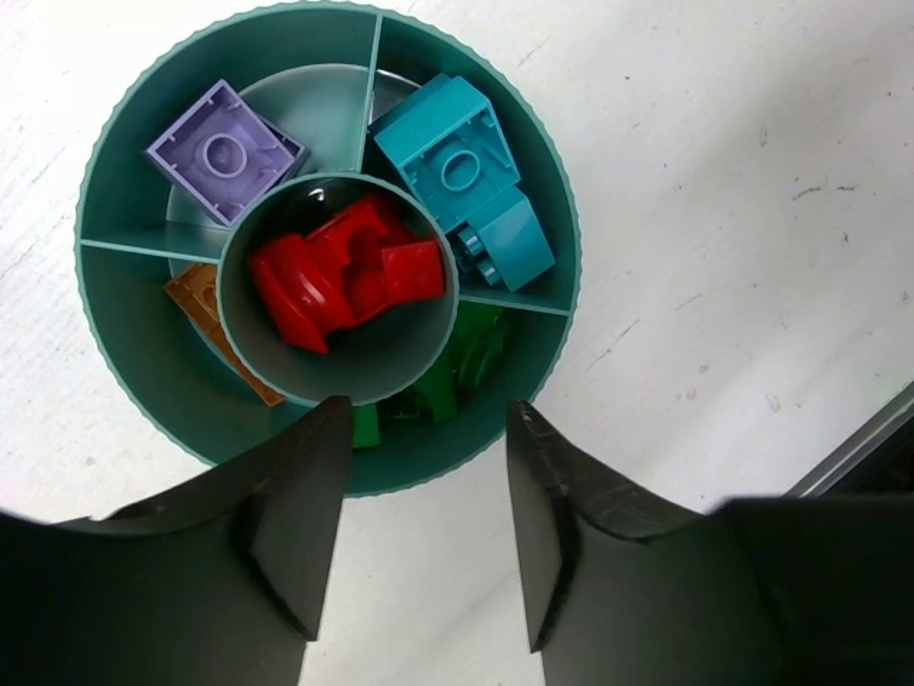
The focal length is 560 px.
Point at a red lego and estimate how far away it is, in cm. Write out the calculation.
Position in the image: (329, 279)
Opposite edges: (269, 311), (419, 237)
Span in pixels = √((419 − 269)² + (311 − 237)²) = 167 px
Real span ≈ 5.1 cm
Depth = focal length × real span / span in pixels = 560 × 5.1 / 167 = 17.1 cm
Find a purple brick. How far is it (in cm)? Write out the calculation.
Position in the image: (220, 153)
Opposite edges: (186, 190), (261, 120)
Span in pixels = √((261 − 186)² + (190 − 120)²) = 103 px
Real span ≈ 3.2 cm
Depth = focal length × real span / span in pixels = 560 × 3.2 / 103 = 17.4 cm
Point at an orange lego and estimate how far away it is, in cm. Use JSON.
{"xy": [192, 289], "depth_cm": 21.4}
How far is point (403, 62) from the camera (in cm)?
18.9
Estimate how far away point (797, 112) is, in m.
0.271
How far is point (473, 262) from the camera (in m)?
0.192
